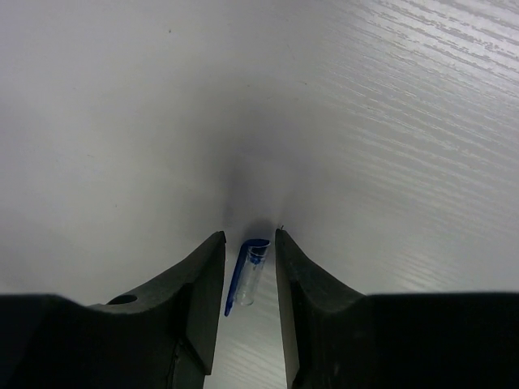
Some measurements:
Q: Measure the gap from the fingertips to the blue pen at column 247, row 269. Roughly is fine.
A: roughly 2cm
